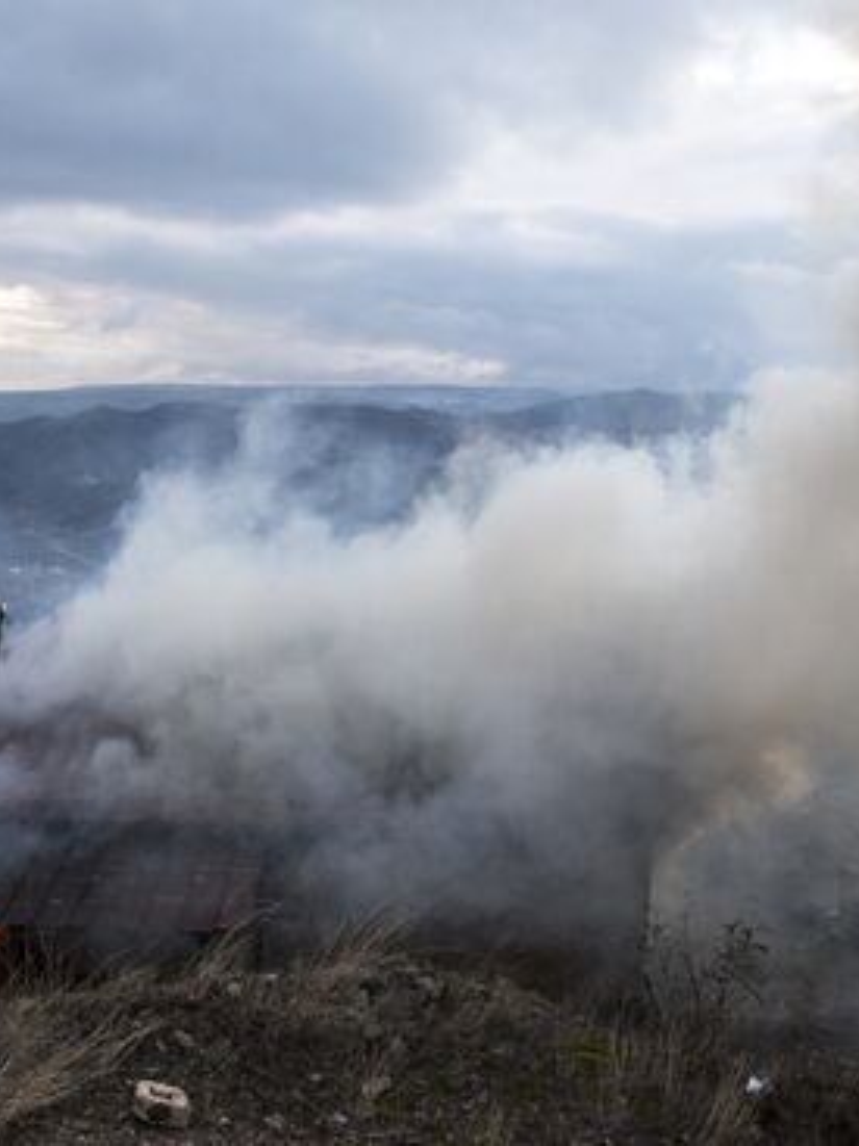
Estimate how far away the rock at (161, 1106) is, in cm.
516.8
